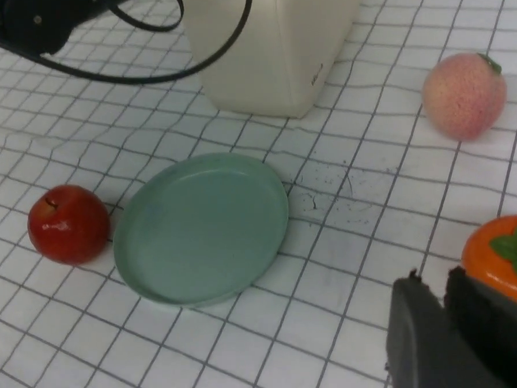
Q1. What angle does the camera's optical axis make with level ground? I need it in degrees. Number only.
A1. 48

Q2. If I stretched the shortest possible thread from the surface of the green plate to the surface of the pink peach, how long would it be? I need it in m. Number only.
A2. 0.153

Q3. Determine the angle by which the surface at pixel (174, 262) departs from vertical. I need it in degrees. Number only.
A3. 89

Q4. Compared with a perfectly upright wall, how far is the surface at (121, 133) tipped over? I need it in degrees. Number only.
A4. 90

